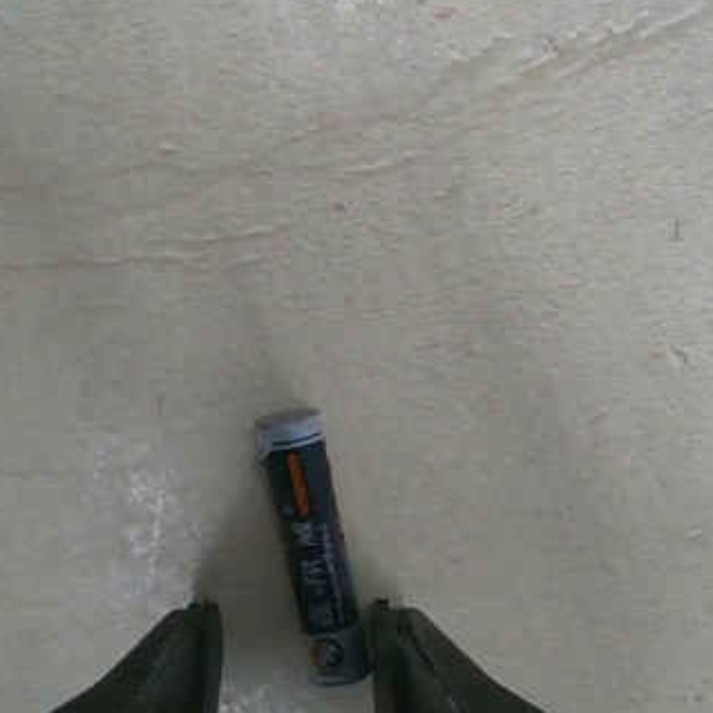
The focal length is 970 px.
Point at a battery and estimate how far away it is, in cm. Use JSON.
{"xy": [293, 454], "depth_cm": 14.6}
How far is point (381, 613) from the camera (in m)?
0.143
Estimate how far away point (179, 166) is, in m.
0.142
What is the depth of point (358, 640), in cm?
15.4
